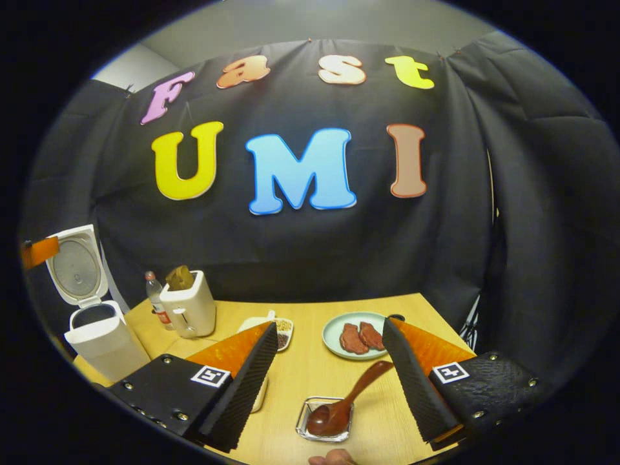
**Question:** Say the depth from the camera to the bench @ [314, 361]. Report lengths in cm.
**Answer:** It's 39.4 centimetres away.

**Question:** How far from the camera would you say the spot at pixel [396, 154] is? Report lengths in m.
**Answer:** It's 0.634 metres away.

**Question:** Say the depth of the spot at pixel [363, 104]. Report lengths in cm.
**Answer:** That's 60.3 centimetres.

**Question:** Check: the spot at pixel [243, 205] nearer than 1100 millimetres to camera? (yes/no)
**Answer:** Yes.

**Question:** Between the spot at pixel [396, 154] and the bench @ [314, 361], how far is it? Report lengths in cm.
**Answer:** I get 75.6 centimetres.

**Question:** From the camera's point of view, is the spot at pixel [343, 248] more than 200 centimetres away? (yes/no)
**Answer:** No.

